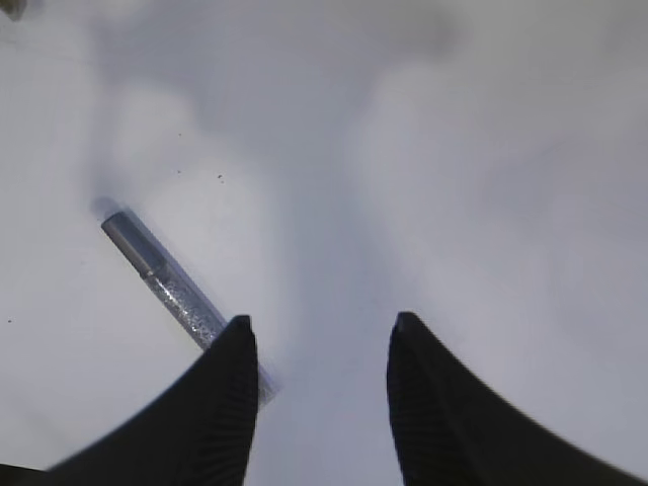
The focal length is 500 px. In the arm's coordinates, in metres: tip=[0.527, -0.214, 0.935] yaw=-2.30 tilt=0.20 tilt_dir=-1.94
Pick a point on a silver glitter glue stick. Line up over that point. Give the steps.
Silver glitter glue stick: at (187, 306)
Going straight down, the gripper lands at: (263, 180)
Error right in the picture ~ -0.042 m
Error up in the picture ~ -0.059 m
Picture right, in the arm's axes = (cos(yaw), sin(yaw)) = (cos(-2.30), sin(-2.30)) = (-0.666, -0.746)
Picture up, in the arm's axes = (-sin(yaw), cos(yaw)) = (0.746, -0.666)
Move = error right * picture right + error up * picture up = -0.042 * (-0.666, -0.746) + (-0.059) * (0.746, -0.666) = (-0.016, 0.071) m
Target = tip + move = (0.527, -0.214) + (-0.016, 0.071) = (0.511, -0.143) m
Length of the move = sqrt((-0.016)**2 + 0.071**2) = 0.073 m
Lined up before moving (within 0.02 m)? 0.073 >= 0.02, so no
